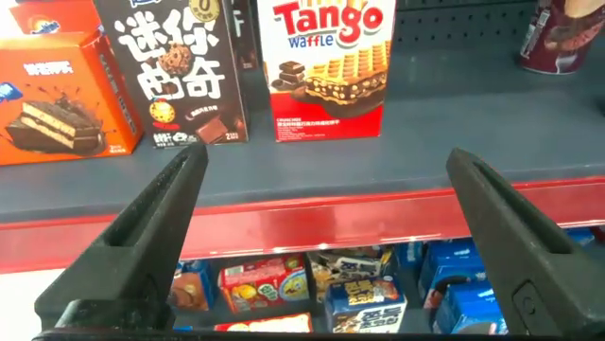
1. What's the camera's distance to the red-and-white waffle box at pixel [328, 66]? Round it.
~24 centimetres
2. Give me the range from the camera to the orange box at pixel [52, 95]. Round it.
~24 centimetres
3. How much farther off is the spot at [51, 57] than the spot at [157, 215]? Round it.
~14 centimetres
